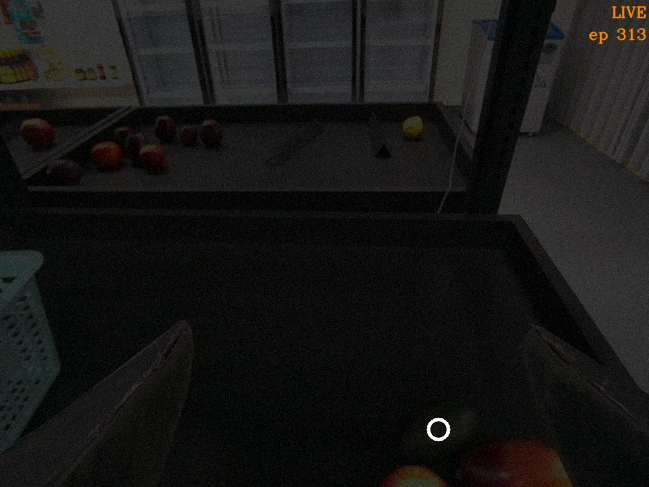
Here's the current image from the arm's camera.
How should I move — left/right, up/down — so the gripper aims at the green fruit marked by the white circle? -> Right by 122 millimeters / down by 341 millimeters.
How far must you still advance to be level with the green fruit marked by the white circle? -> 219 millimeters.
